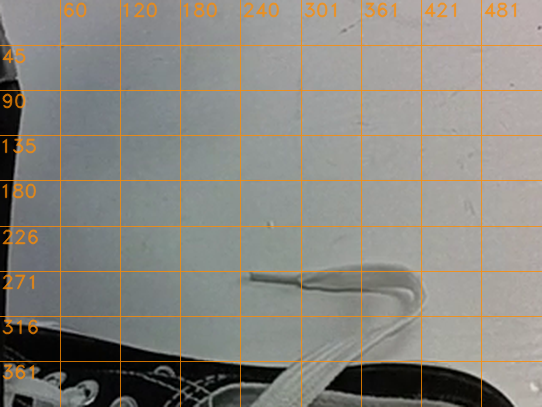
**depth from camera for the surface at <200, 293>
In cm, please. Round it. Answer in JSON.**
{"value_cm": 21}

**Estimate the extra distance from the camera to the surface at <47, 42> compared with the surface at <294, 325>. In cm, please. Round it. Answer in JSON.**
{"value_cm": 13}

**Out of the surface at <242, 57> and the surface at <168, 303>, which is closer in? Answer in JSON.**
{"value": "surface at <168, 303>"}

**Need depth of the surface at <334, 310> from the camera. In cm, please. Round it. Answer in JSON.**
{"value_cm": 19}

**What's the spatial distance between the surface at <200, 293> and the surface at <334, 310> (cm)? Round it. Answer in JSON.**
{"value_cm": 5}

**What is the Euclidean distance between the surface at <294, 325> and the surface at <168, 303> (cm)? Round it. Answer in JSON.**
{"value_cm": 5}

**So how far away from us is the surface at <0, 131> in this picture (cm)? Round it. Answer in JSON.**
{"value_cm": 8}

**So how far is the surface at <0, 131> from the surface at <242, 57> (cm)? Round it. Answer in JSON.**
{"value_cm": 17}

